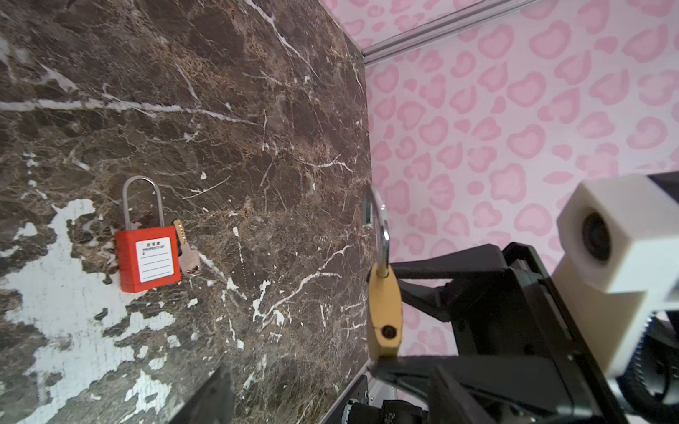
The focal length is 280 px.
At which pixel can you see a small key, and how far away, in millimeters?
(185,253), 261 millimeters

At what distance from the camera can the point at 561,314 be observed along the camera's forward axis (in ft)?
0.494

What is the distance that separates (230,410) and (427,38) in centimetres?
83.8

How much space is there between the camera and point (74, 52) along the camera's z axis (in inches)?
7.91

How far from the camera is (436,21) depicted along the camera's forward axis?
0.711 meters

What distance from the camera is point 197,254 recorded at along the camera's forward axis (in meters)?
0.272

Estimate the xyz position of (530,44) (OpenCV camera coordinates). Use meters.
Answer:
(0.425, -0.349, 0.657)

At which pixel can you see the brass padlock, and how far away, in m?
[385, 309], 0.148 m

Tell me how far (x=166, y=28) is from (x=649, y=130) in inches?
32.60

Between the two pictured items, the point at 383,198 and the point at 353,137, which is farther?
the point at 383,198

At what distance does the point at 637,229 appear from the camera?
0.318 ft

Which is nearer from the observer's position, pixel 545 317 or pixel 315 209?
pixel 545 317

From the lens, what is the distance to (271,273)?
371 millimetres

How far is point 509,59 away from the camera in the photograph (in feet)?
2.216

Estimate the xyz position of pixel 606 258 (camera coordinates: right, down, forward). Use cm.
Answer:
(9.8, 1.6, 10.7)

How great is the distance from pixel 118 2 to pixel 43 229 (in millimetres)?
183

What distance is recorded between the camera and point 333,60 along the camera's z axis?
0.590 m

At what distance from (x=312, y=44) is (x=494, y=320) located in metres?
0.507

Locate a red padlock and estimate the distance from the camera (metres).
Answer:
[148,257], 0.215 metres

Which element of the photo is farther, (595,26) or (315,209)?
(595,26)
